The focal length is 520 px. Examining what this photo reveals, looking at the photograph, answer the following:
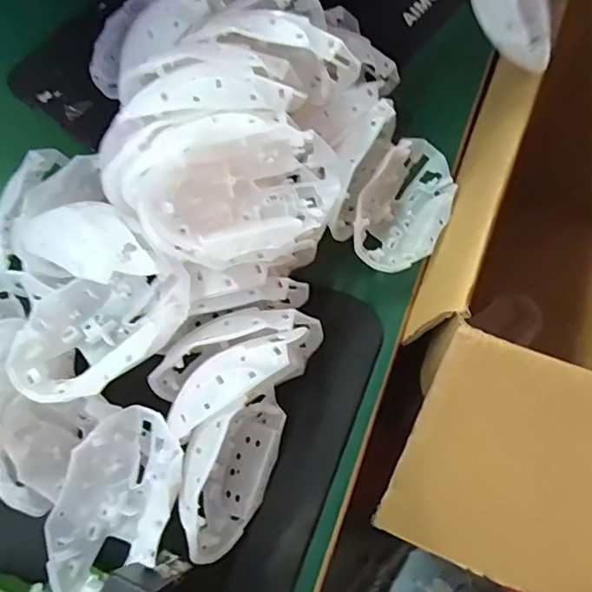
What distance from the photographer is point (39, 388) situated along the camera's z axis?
30.9cm

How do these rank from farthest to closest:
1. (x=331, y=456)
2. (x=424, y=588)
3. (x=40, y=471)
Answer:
(x=424, y=588) > (x=331, y=456) > (x=40, y=471)

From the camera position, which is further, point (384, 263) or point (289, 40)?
point (384, 263)

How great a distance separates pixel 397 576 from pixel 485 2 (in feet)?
1.554

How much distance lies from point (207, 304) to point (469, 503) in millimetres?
232

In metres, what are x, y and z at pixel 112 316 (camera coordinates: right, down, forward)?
(-0.119, 0.013, 0.336)

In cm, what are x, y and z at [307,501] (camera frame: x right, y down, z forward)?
(0.8, 14.1, 35.7)

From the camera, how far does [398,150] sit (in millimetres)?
398

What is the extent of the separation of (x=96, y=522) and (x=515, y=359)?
0.895 feet

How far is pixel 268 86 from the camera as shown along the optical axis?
31.4 centimetres

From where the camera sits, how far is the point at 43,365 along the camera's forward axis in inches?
12.74

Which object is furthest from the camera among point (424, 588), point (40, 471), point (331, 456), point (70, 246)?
point (424, 588)

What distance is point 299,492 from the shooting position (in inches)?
14.07

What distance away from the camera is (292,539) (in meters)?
0.349

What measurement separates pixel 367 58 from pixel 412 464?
0.306 m

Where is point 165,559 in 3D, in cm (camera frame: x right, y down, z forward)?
(-7.6, 15.3, 30.1)

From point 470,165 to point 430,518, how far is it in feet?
0.891

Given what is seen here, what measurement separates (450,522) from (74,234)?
1.066ft

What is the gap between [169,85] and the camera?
0.302 meters

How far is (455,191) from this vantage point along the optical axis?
40.5 cm

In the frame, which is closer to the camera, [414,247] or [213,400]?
[213,400]

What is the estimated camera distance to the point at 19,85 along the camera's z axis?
0.506 metres

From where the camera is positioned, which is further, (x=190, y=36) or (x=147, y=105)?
(x=190, y=36)
